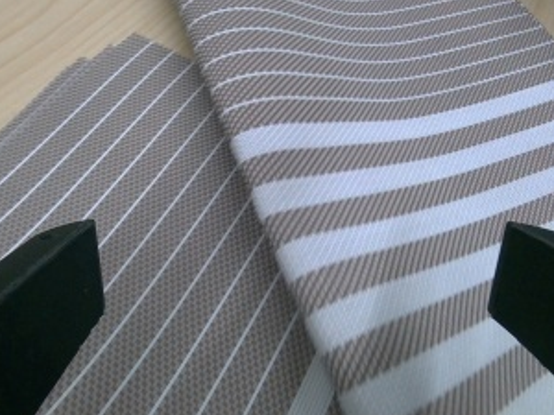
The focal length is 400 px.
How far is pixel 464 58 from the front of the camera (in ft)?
0.76

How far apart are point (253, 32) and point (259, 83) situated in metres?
0.03

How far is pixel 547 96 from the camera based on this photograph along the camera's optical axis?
0.22m

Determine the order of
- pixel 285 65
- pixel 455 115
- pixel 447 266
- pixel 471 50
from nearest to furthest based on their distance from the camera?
pixel 447 266 → pixel 285 65 → pixel 455 115 → pixel 471 50

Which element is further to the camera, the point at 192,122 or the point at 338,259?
the point at 192,122

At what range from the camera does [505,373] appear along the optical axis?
14.2cm

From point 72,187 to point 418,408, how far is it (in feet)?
0.50

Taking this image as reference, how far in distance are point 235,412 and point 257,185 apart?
0.08 m

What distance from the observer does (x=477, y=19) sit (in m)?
0.25

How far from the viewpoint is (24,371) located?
59 millimetres

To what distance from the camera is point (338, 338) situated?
130mm

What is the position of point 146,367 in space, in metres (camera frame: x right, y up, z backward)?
(-0.044, -0.054, -0.132)

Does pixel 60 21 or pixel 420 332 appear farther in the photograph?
pixel 60 21

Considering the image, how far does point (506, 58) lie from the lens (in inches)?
9.24

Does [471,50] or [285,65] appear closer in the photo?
[285,65]

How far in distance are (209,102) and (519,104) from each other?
6.44 inches

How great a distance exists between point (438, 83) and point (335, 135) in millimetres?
83

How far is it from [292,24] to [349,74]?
3.9cm

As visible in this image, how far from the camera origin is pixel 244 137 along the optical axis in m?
0.16

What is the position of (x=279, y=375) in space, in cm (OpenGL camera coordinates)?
(0.1, -5.8, -13.8)

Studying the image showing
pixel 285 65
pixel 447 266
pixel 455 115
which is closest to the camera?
pixel 447 266

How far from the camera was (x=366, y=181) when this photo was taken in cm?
16.9

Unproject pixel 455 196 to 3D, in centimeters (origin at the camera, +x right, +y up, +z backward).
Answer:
(8.0, 0.5, -18.3)
